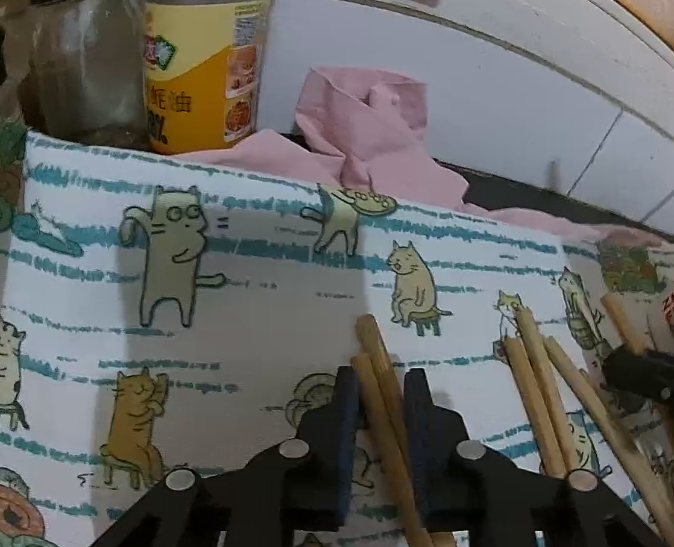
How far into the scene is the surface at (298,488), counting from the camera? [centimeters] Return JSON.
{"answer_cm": 6.9}
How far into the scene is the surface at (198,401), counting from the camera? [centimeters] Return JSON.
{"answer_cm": 11.5}
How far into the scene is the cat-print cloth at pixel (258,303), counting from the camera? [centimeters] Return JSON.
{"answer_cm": 13.9}
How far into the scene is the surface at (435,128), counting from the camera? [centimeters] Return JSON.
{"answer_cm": 22.1}
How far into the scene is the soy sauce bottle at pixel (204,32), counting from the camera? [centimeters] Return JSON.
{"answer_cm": 12.0}
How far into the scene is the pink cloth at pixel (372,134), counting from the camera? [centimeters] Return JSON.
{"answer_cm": 17.1}
